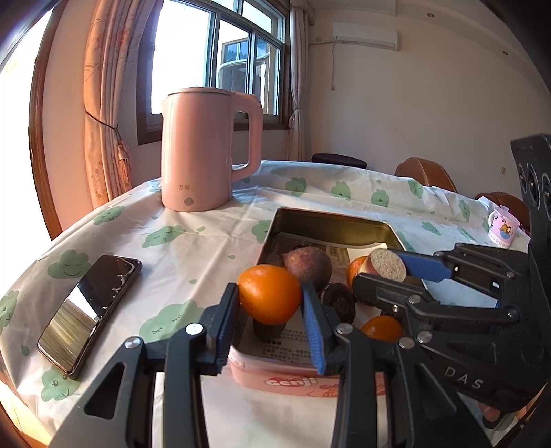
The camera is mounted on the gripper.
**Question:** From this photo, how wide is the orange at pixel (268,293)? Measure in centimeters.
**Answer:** Approximately 3.7 cm.

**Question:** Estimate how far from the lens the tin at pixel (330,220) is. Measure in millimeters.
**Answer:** About 259 mm.

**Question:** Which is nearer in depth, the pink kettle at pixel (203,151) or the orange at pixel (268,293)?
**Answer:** I'd say the orange.

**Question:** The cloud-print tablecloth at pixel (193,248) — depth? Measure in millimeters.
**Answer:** 255 mm.

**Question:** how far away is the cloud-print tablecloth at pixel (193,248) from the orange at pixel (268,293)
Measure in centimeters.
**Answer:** Somewhere around 17.8 cm.

